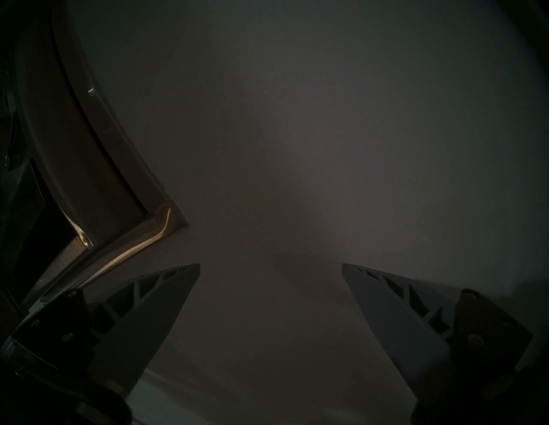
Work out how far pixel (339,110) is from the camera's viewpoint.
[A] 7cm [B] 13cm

B

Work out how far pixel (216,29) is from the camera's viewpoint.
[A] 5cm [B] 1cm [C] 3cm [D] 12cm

D

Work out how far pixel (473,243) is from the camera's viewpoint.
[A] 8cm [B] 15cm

B

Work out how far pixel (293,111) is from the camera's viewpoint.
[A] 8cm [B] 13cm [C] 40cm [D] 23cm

B

